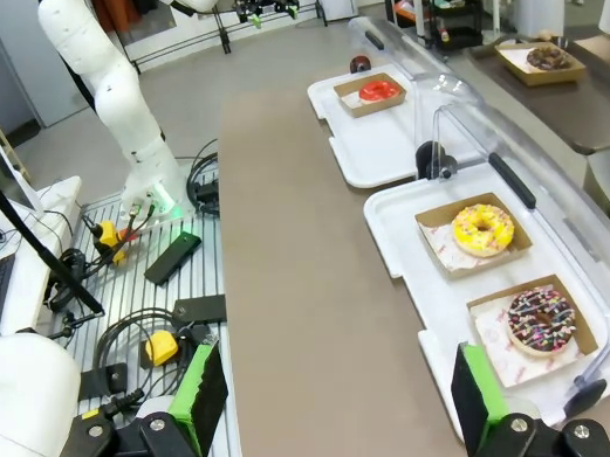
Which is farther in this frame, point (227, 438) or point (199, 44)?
point (199, 44)

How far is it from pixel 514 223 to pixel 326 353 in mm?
345

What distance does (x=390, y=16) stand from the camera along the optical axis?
136.81 inches

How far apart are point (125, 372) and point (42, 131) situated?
166.73 inches

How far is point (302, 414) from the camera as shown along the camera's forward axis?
0.504 metres

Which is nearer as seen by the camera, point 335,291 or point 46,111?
point 335,291

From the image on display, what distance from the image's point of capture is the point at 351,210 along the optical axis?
2.437ft

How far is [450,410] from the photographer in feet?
1.475

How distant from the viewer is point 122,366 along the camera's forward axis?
771 millimetres

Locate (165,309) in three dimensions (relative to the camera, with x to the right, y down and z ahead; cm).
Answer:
(-29.9, 17.2, 86.5)

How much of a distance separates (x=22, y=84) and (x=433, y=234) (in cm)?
459.4

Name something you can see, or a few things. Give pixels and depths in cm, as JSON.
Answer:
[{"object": "sprinkled donut", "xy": [541, 317], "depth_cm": 47.2}]

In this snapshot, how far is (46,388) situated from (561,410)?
559mm

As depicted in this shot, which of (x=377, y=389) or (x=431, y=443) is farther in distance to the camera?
(x=377, y=389)

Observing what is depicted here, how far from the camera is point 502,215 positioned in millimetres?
606

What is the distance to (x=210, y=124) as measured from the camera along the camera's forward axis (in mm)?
2807

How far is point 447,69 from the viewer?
680mm

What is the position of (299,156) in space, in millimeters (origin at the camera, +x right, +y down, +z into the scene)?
(-13, -154, 895)
